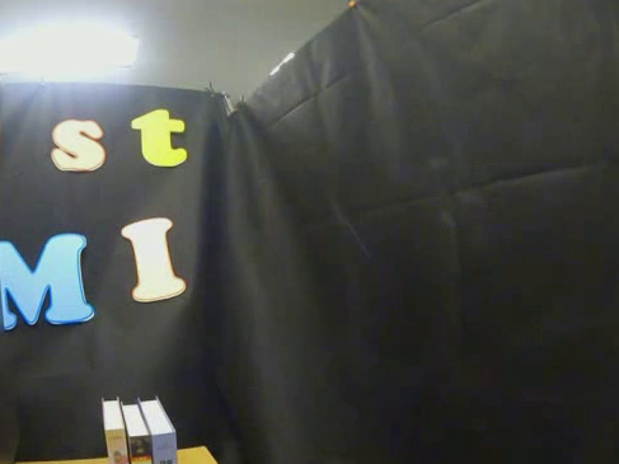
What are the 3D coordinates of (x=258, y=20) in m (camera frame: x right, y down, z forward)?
(-0.188, -1.678, 2.516)

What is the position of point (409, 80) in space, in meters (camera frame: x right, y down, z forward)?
(0.224, -0.339, 0.754)

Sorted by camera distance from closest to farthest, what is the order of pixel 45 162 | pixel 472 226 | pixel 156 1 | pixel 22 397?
pixel 472 226 → pixel 22 397 → pixel 45 162 → pixel 156 1

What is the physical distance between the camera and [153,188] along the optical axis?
3.986 feet

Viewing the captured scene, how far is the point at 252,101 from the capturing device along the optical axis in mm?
1293

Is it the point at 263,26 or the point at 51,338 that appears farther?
the point at 263,26

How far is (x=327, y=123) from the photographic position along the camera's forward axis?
0.965 meters

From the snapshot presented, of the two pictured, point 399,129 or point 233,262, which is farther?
point 233,262

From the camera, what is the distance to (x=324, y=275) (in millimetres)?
943

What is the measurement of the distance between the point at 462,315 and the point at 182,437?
0.860 metres

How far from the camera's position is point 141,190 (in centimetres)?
119.4

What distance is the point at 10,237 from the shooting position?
3.033 ft

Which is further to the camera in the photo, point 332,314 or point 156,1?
point 156,1

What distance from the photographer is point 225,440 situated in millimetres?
1014

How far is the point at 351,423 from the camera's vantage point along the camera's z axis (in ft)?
2.573

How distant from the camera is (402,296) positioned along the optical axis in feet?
2.471

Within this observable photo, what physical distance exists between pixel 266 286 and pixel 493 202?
2.200ft

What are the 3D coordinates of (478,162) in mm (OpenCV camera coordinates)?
(292, -139, 639)

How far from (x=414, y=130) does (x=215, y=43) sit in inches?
97.89

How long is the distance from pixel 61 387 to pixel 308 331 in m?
0.690

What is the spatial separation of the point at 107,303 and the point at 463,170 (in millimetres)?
964

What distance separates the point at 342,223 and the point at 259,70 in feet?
8.783

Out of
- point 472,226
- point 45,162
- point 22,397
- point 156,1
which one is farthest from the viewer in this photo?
point 156,1
